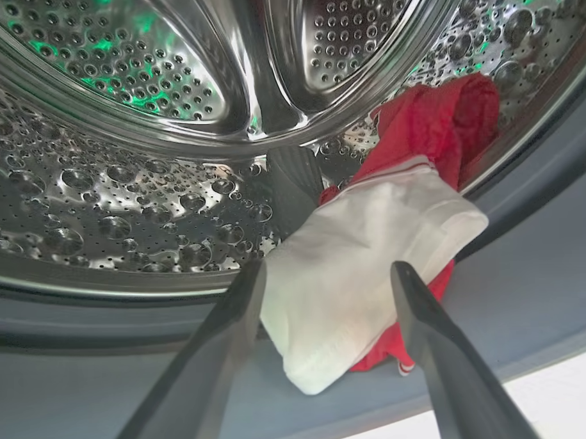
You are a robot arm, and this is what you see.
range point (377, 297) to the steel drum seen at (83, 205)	0.292 m
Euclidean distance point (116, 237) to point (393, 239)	0.259 m
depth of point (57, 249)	0.275 m
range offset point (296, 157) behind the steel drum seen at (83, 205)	0.051 m
